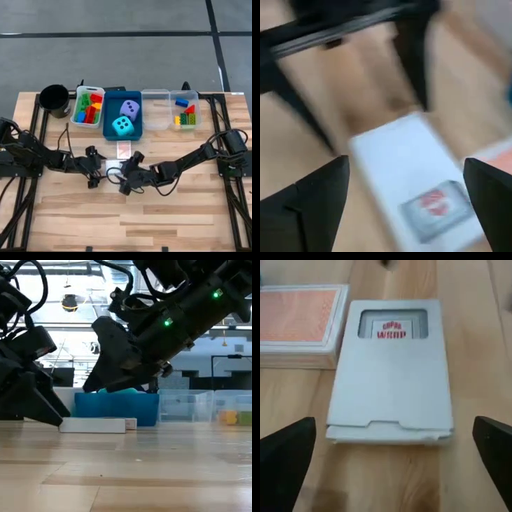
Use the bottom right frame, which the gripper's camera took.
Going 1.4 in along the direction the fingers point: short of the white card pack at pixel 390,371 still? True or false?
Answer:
false
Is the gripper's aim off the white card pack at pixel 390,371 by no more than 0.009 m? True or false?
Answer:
false
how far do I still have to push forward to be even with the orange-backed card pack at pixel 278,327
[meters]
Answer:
The fingertips would come level with the orange-backed card pack at pixel 278,327 after a forward move of 0.059 m.
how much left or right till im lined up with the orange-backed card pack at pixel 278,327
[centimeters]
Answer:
Measured left/right from the fingertips, the orange-backed card pack at pixel 278,327 sits 7.6 cm to the left.
